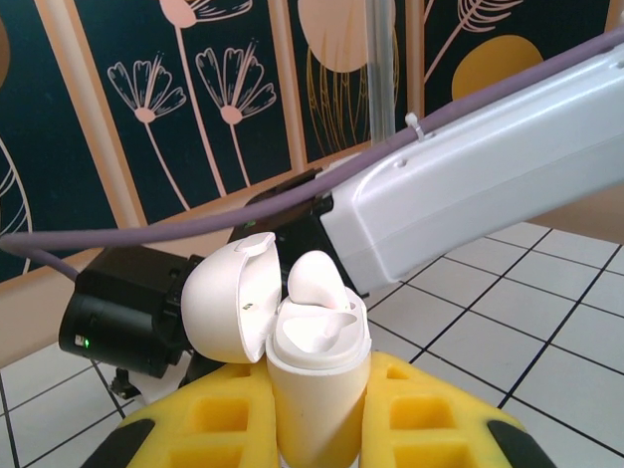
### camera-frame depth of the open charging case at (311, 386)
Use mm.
About 70 millimetres.

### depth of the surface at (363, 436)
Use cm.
About 6.2 centimetres.

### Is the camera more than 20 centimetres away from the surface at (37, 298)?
Yes.

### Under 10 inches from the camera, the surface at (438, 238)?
Yes.

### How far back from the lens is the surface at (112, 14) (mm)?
About 521 millimetres.

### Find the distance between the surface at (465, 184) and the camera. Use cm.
About 17.3 centimetres.

